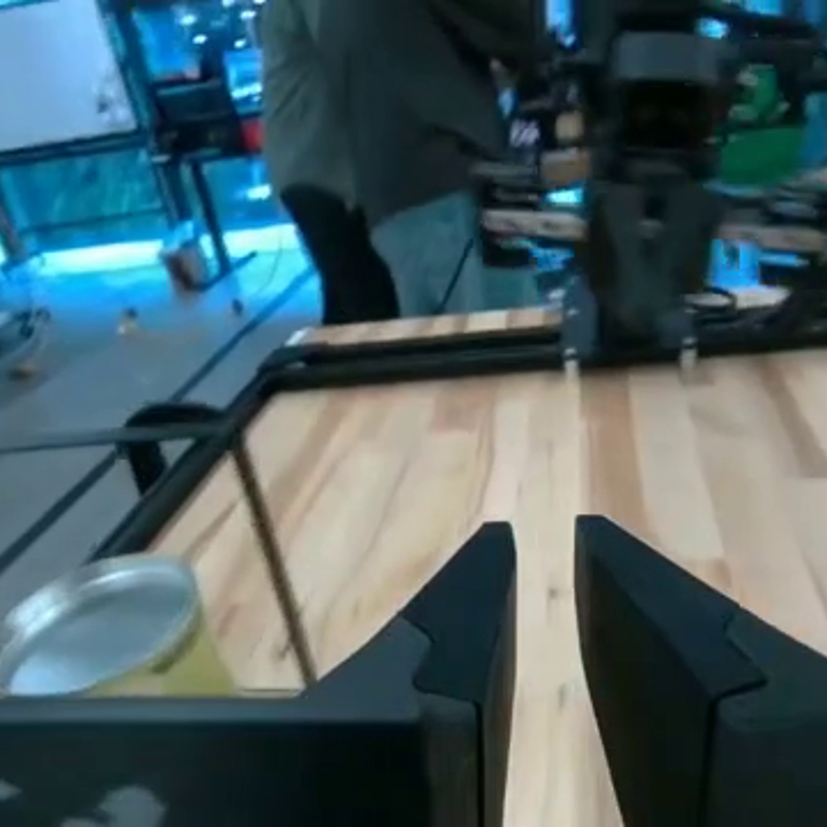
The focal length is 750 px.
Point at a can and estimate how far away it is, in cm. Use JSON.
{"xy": [104, 635], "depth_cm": 23.7}
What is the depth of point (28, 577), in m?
2.132
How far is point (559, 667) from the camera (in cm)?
38.4
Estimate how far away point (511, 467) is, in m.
0.571
